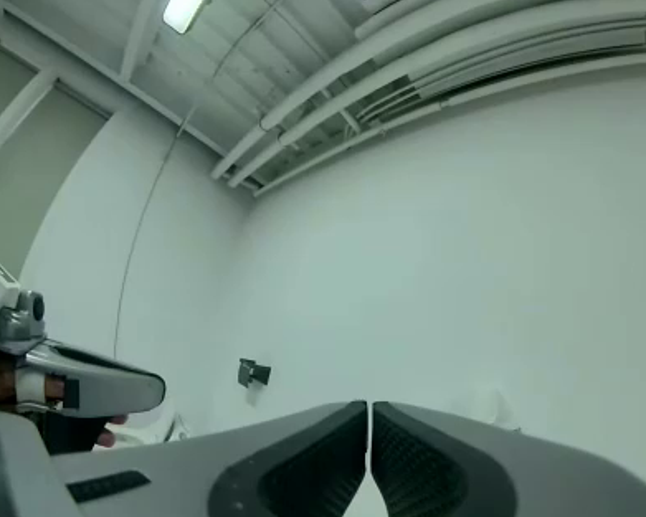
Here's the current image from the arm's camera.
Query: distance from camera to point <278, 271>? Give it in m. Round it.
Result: 1.63 m
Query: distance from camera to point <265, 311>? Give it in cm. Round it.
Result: 153 cm
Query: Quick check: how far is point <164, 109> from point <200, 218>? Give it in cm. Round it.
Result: 106 cm
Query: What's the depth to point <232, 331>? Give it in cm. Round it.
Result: 176 cm
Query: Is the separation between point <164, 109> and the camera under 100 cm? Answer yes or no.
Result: no
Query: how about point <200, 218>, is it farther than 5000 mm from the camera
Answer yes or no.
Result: no
